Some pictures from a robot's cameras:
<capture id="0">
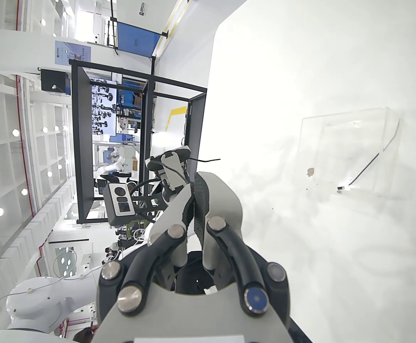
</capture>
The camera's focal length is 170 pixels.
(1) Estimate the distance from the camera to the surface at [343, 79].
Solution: 22.0 centimetres
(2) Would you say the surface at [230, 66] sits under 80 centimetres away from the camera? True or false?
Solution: true
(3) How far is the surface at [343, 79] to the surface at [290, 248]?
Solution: 26.7 centimetres
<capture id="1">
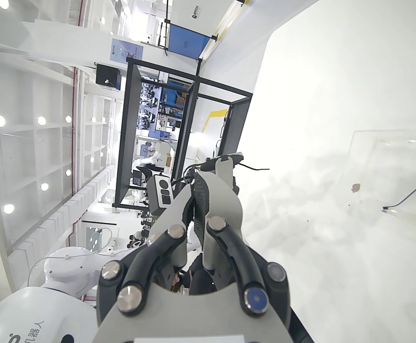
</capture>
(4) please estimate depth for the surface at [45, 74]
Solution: 274.5 centimetres
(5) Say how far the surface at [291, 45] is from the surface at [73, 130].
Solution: 474.3 centimetres
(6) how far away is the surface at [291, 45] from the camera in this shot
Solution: 43.0 centimetres
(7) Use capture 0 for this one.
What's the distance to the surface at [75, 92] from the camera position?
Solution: 67.9 centimetres
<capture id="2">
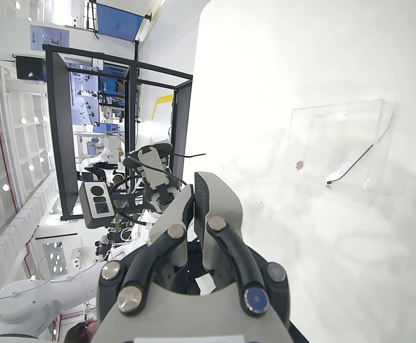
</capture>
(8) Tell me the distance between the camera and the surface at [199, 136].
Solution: 52.9 centimetres
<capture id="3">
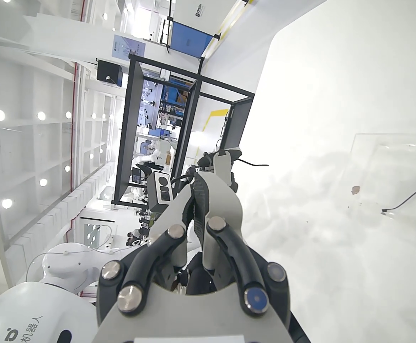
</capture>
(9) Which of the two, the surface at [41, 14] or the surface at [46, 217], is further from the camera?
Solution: the surface at [46, 217]
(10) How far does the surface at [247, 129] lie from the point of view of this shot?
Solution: 59.3 centimetres
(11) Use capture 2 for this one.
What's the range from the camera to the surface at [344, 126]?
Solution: 20.5 centimetres
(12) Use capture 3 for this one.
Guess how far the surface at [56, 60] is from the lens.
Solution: 296.7 centimetres
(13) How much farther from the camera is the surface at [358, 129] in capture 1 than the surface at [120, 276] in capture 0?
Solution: 18.9 centimetres
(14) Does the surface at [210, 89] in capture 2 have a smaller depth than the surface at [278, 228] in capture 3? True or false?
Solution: false
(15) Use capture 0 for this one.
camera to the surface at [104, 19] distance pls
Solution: 357.8 centimetres
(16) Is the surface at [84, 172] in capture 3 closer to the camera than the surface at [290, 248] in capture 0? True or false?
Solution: false
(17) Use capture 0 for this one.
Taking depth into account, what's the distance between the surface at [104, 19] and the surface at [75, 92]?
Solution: 467.1 centimetres
